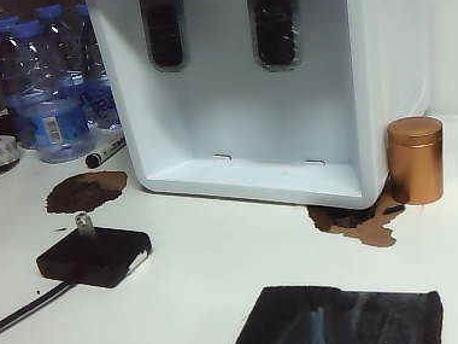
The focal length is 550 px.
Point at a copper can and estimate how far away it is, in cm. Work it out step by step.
Pixel: (414, 135)
Endpoints: (414, 117), (414, 203)
Size in the image = 203 - 117 = 86 px
Actual size: about 7.4 cm
Distance from the camera = focal length * actual size / size in the image = 550 * 7.4 / 86 = 47.3 cm
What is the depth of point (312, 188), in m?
0.474
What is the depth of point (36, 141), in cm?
66.3
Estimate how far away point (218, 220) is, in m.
0.485
